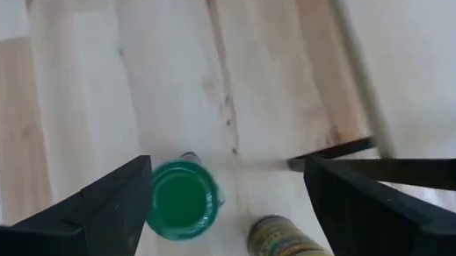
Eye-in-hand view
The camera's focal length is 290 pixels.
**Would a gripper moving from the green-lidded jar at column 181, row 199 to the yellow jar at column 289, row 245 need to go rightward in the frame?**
Yes.

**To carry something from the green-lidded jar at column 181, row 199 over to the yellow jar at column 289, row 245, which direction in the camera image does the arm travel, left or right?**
Right.

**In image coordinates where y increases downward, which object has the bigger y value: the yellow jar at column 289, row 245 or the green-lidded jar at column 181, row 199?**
The yellow jar.

